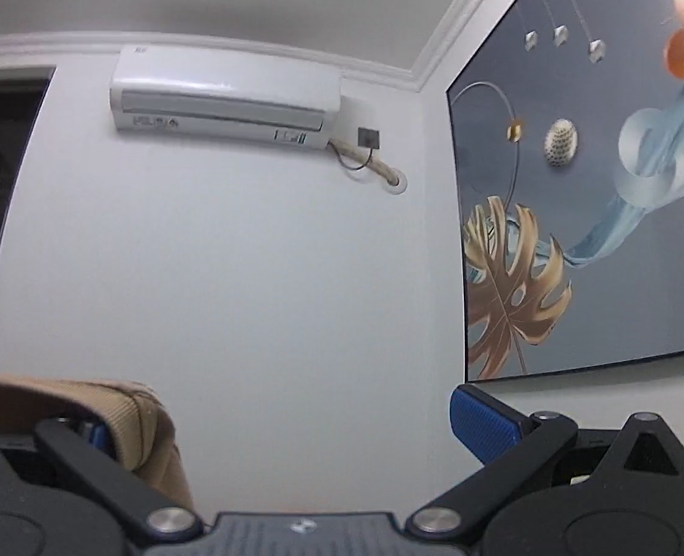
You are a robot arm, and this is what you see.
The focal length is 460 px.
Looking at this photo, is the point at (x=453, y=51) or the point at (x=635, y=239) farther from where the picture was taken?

point at (x=453, y=51)

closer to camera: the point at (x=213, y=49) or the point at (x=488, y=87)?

point at (x=488, y=87)

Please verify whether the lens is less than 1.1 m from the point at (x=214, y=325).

No.

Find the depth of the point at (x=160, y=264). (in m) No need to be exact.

1.5

